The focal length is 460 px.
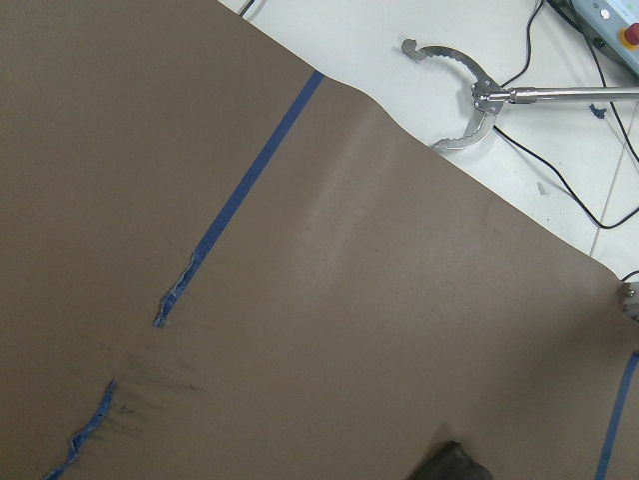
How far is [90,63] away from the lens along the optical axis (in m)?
0.360

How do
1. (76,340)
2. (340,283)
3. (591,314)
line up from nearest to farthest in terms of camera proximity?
(76,340) < (340,283) < (591,314)

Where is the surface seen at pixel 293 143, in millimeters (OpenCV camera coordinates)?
(-23, -84, 394)

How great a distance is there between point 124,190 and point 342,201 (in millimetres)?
173

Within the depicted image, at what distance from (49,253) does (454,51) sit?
50.6 centimetres

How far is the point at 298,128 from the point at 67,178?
18.3 centimetres

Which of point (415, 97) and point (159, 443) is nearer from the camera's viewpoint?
point (159, 443)

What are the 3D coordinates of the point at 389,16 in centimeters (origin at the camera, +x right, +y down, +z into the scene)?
(8.8, -28.5, 58.6)

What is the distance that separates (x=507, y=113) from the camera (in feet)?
1.994

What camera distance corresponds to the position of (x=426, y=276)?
15.88 inches

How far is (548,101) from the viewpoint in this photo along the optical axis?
1.961 feet

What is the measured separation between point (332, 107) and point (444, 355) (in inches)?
9.26

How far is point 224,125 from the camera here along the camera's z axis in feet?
1.246

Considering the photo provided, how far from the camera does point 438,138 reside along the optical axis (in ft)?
1.854

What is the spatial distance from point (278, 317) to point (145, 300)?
0.320ft

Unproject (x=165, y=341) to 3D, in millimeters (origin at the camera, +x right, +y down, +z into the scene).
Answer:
(-110, 70, 330)

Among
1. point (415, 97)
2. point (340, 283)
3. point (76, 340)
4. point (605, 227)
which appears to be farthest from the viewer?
point (605, 227)

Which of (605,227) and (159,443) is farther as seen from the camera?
(605,227)

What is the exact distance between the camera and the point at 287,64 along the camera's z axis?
0.409m

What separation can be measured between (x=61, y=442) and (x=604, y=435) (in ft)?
1.458

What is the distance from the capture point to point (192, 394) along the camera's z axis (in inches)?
12.91

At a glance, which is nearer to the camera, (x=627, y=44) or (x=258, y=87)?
(x=258, y=87)

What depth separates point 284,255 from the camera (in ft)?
1.214
